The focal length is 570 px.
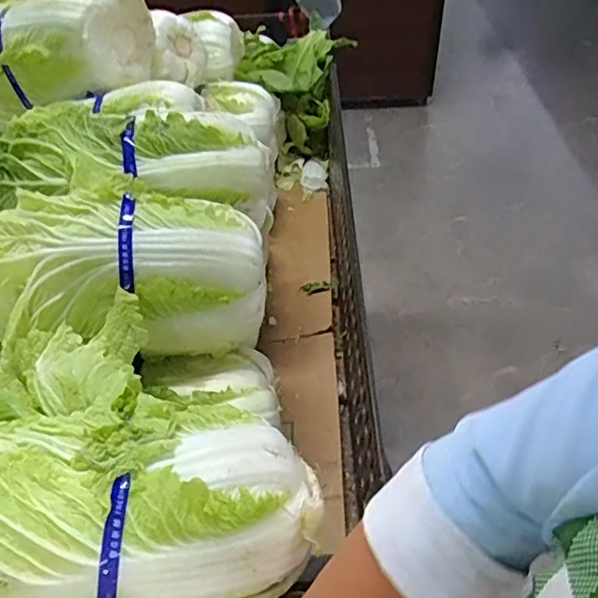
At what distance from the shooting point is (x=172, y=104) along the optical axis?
31.00 inches

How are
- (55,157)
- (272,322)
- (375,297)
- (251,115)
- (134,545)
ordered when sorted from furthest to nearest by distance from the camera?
(375,297) → (251,115) → (272,322) → (55,157) → (134,545)

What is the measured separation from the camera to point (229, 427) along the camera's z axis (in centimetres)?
42.7

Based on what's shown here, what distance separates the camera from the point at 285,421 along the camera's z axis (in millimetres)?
671

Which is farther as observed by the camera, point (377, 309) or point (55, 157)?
point (377, 309)

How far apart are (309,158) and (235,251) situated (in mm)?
616

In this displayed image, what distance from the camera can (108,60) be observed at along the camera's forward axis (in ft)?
2.765

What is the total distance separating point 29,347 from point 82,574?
0.219 m

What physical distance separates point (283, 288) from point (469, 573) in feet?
1.919

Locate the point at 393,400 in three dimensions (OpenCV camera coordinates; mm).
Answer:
(253, 274, 1526)

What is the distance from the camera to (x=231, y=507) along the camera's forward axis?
0.380 metres

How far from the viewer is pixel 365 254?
203.8cm

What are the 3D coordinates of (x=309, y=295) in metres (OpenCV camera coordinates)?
(0.016, -0.004, 0.830)

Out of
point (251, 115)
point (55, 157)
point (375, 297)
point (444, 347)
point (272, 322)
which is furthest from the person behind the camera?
point (375, 297)

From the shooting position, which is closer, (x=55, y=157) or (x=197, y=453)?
(x=197, y=453)

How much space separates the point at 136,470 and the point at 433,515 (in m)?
0.196

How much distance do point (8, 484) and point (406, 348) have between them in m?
1.576

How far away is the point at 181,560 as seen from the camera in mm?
369

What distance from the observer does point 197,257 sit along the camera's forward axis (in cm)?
52.3

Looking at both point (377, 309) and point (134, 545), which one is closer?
point (134, 545)

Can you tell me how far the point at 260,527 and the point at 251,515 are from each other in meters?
0.012

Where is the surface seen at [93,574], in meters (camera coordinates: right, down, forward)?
(-0.131, 0.175, 0.357)

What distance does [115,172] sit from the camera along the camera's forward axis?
0.622 meters
